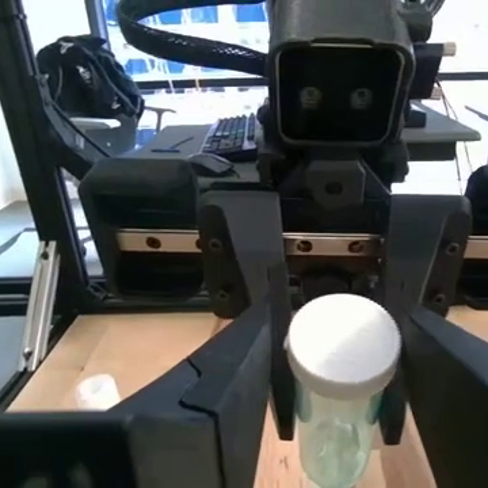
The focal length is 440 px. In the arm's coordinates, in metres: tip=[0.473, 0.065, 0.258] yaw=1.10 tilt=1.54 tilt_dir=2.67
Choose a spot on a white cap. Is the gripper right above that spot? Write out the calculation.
White cap: at (342, 336)
Where the gripper would land: (340, 318)
Gap right in the picture ≈ 0.000 m
Gap up in the picture ≈ -0.006 m
Picture right, in the arm's axes = (cos(yaw), sin(yaw)) = (cos(1.10), sin(1.10)) = (0.454, 0.891)
Picture up, in the arm's axes = (-sin(yaw), cos(yaw)) = (-0.891, 0.454)
Move = gap right × picture right + gap up × picture up = 0.000 × (0.454, 0.891) + (-0.006) × (-0.891, 0.454) = (0.005, -0.003) m
Target = tip + move = (0.473, 0.065) + (0.005, -0.003) = (0.478, 0.062) m
Length of the move = √(0.005² + (-0.003)²) = 0.006 m
Lined up (within 0.02 m)? 0.006 < 0.02, so yes
